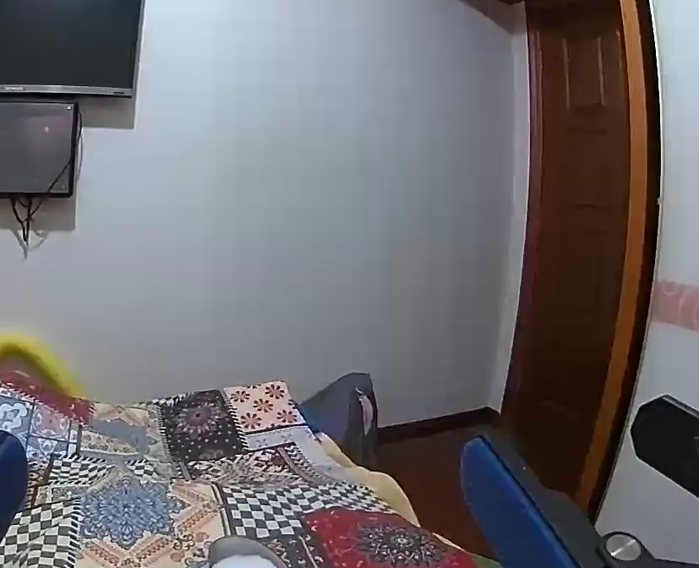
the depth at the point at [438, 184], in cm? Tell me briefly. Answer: The point at [438, 184] is at a depth of 208 cm.
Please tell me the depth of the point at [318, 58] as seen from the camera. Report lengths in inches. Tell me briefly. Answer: Relative to the camera, the point at [318, 58] sits at a depth of 68 in.
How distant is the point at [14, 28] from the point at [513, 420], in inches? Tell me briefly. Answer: Straight-line distance, the point at [513, 420] to the point at [14, 28]: 98 in.
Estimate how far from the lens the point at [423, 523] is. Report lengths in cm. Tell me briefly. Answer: In camera coordinates, the point at [423, 523] has a depth of 161 cm.
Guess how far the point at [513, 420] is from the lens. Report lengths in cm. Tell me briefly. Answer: Measured from the camera, the point at [513, 420] is 230 cm away.
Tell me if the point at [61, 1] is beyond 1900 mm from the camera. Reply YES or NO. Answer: NO.
